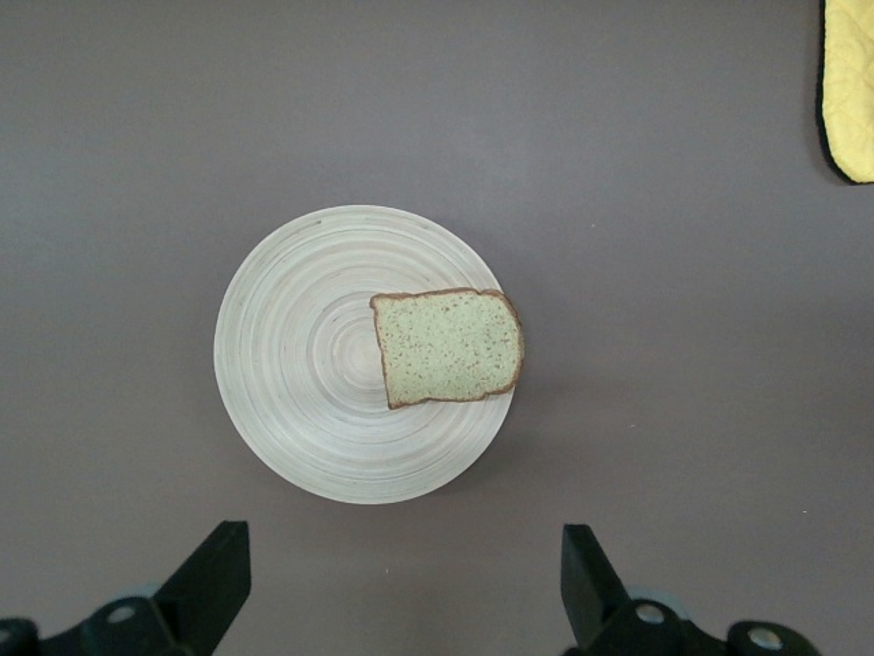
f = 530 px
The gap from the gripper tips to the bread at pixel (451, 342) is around 34.8 cm.
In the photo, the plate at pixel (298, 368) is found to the left of the gripper.
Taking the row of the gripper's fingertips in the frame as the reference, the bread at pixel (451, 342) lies above it.
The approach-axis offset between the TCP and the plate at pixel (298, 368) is 38.6 cm.
